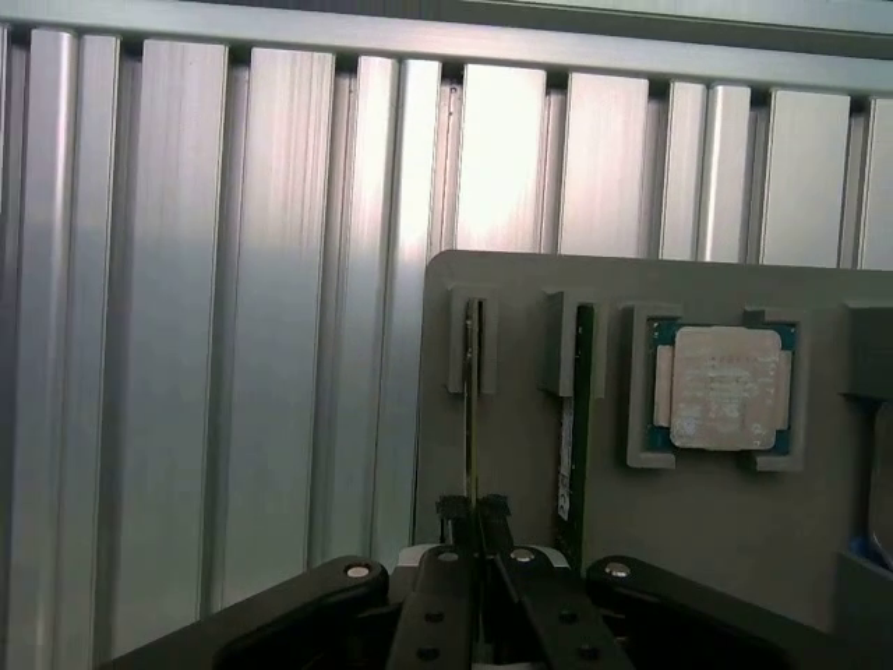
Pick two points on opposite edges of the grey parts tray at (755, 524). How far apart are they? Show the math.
Real size ≈ 17.1 cm
Edge pixels: (420, 427), (869, 450)
Size in the image = √((869 − 420)² + (450 − 427)²) = 450 px
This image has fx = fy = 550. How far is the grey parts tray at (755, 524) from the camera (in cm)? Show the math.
Depth = focal length × real size / size in the image = 550 × 17.1 / 450 = 20.9 cm
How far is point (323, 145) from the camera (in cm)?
20.7
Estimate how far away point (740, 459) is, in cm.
20.5
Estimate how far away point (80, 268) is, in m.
0.20
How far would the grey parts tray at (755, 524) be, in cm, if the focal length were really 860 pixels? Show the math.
Depth = focal length × real size / size in the image = 860 × 17.1 / 450 = 32.7 cm
